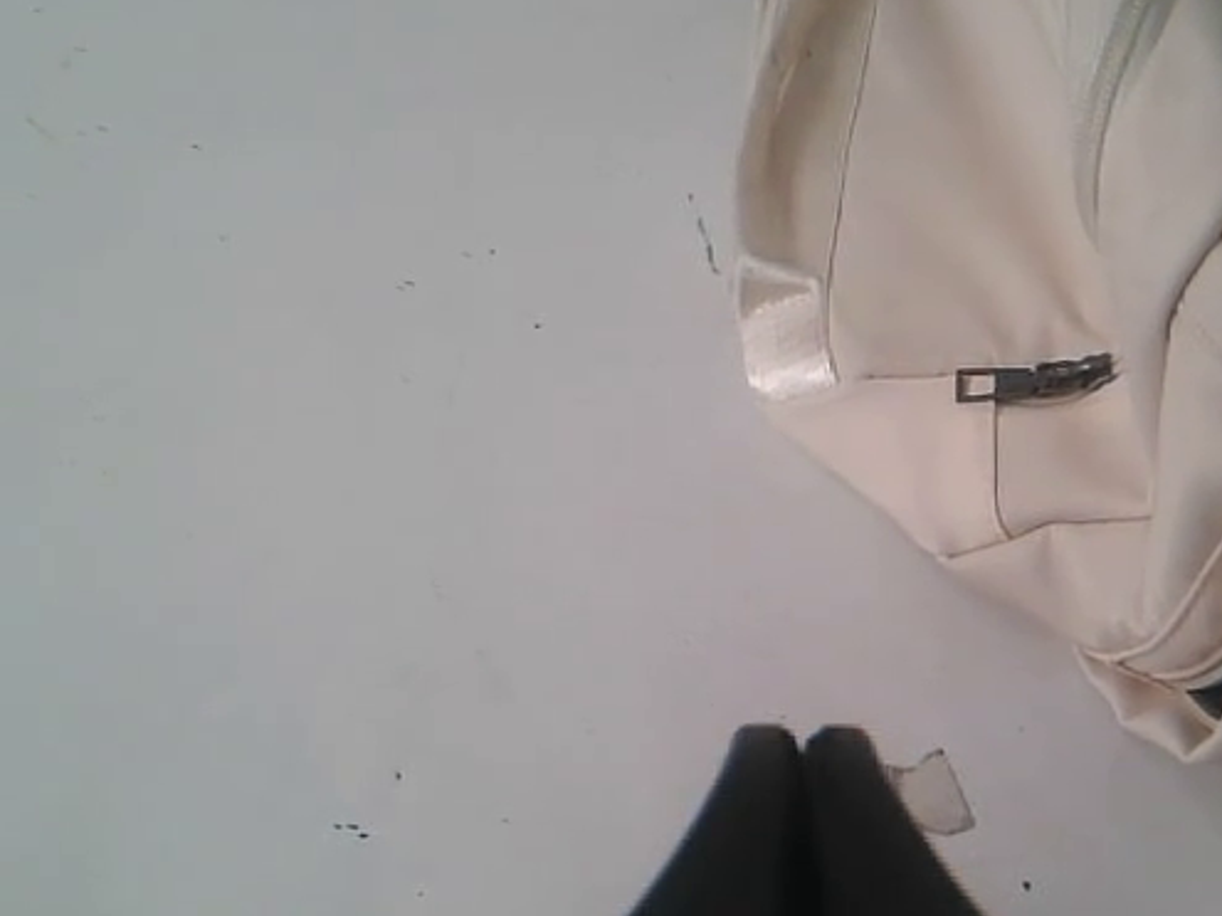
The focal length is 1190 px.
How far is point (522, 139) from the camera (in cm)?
37.5
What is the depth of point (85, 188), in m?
0.359
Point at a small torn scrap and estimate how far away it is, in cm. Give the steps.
Position in the image: (934, 803)
Endpoints: (916, 764), (951, 835)
Size in the image = sqrt((951 - 916)**2 + (835 - 764)**2) = 79 px
True size ~ 1.6 cm
Distance from the camera = focal length * true size / size in the image = 1190 * 1.6 / 79 = 24.1 cm
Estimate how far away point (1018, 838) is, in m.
0.255
